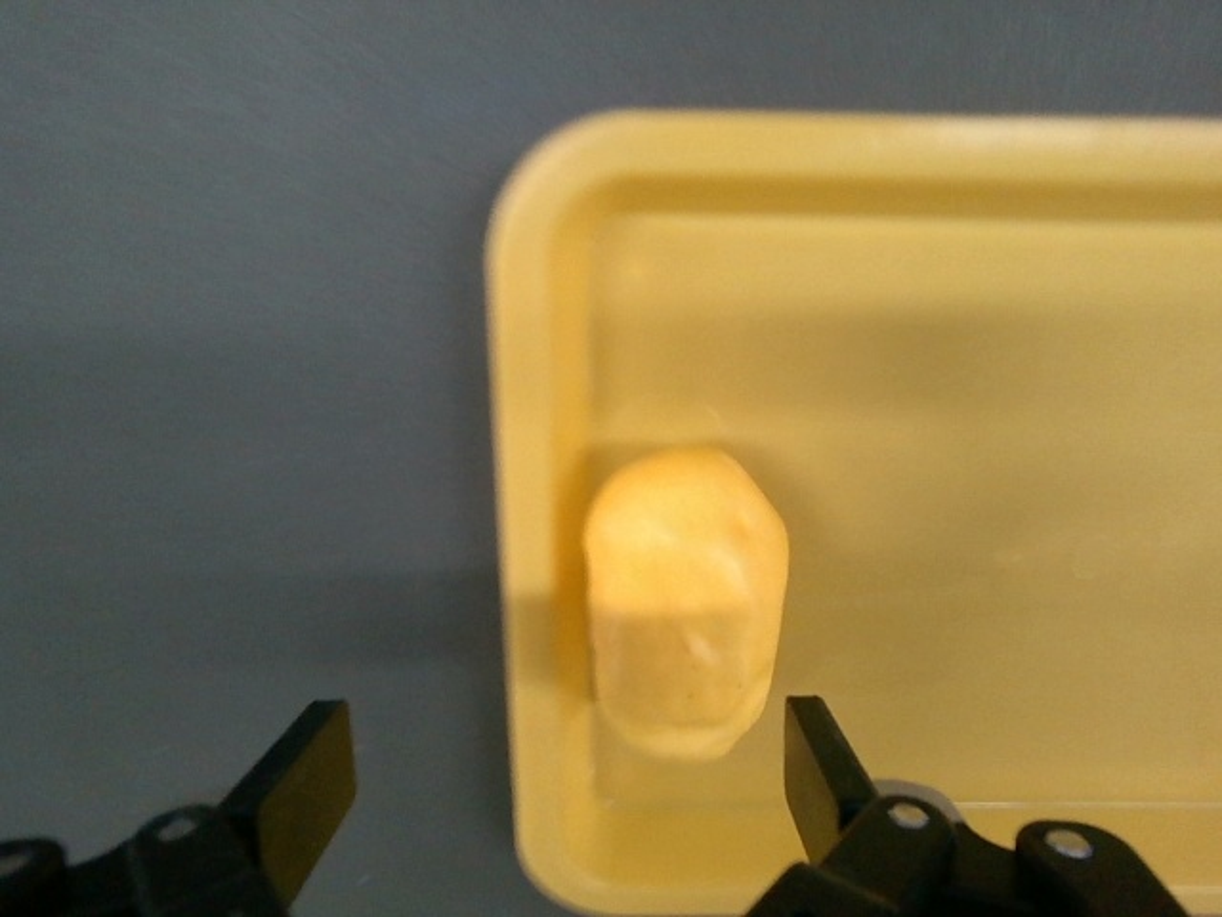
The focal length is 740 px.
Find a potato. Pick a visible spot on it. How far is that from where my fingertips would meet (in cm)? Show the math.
Where the fingertips would meet: pixel (570, 746), depth ≈ 16.4 cm
Potato: pixel (684, 595), depth ≈ 20.8 cm
Forward = object depth - fingertip depth = 20.8 - 16.4 = 4.4 cm
Right of the fingertips ≈ 2.9 cm
Down from the fingertips ≈ -2.6 cm
Straight-line distance = sqrt(forward^2 + right^2 + down^2) = sqrt(4.4^2 + 2.9^2 + (-2.6)^2) = 5.9 cm
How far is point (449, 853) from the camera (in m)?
0.299
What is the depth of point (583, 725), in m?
0.261
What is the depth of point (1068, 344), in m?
0.228
